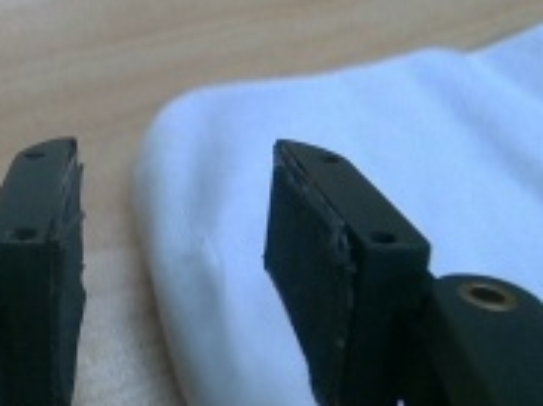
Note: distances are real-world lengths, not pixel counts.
Query: For the log: distance between the point at (126, 31) and the point at (393, 179)? Answer in a sentence.
Result: The vector from the point at (126, 31) to the point at (393, 179) has a length of 7.7 cm.
Query: Could you estimate how far the point at (321, 99) is from the camera? Answer in a sentence.
Result: The camera's distance to the point at (321, 99) comes out to 17.0 cm.
Query: i need the depth for the point at (381, 51)
Answer in a sentence.
Result: From the viewpoint of this photo, the point at (381, 51) is 18.4 cm away.
Query: So how far away from us is the point at (410, 365) in this picture? Answer in a sentence.
Result: The point at (410, 365) is at a depth of 8.4 cm.
Query: dist the point at (410, 365) to the point at (321, 99)? Answer in a sentence.
Result: The distance from the point at (410, 365) to the point at (321, 99) is 9.8 cm.
Query: Tell me the distance from the viewpoint to the point at (105, 13). Answer in a sentence.
Result: The distance from the camera to the point at (105, 13) is 16.5 cm.
Query: What's the camera depth reading for the point at (393, 179)? Answer in a sentence.
Result: The picture puts the point at (393, 179) at a depth of 16.4 cm.
Query: What depth does the camera see the point at (126, 31) at? Answer in a sentence.
Result: The point at (126, 31) sits 16.4 cm from the camera.
